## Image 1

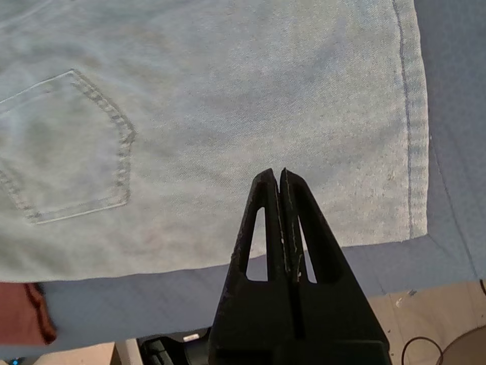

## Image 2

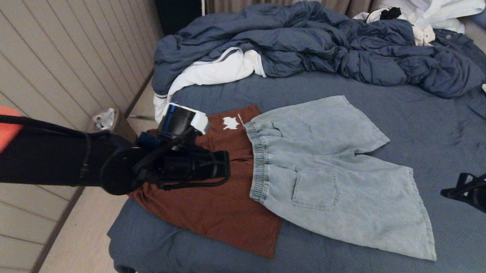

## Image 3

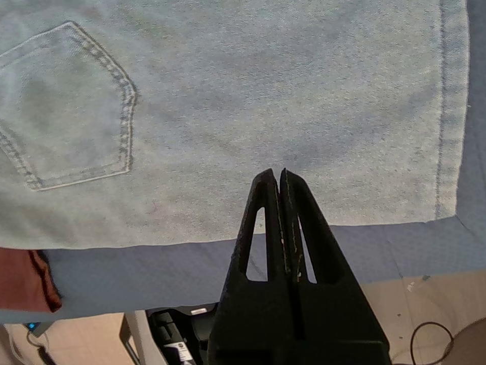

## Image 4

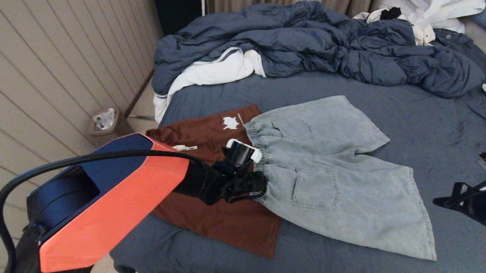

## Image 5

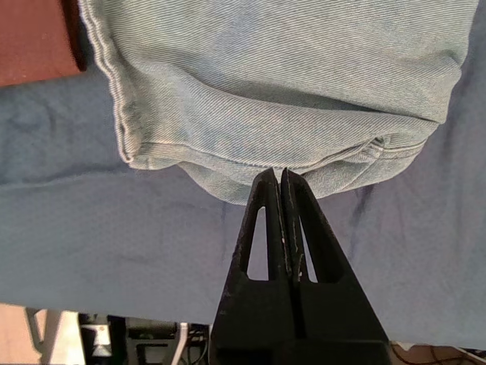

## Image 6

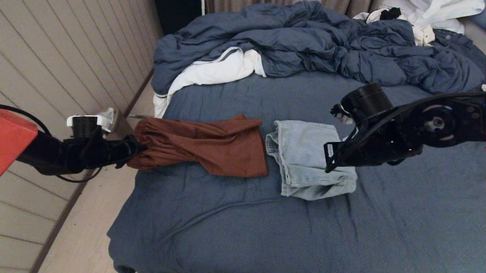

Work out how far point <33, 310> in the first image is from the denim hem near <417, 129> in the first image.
475 mm

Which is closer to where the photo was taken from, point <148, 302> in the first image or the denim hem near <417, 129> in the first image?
The denim hem near <417, 129> in the first image

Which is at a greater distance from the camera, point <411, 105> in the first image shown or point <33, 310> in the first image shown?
Point <33, 310> in the first image shown

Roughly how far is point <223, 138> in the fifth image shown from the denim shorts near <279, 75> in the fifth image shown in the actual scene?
51 mm

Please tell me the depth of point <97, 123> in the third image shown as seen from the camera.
301 mm

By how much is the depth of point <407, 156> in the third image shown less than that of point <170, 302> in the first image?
121 mm

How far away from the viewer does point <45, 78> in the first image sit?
302 mm

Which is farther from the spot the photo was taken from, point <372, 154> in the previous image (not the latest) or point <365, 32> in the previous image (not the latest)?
Point <372, 154> in the previous image (not the latest)

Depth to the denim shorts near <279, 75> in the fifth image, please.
195 mm

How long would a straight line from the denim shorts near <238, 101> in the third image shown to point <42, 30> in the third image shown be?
179 mm

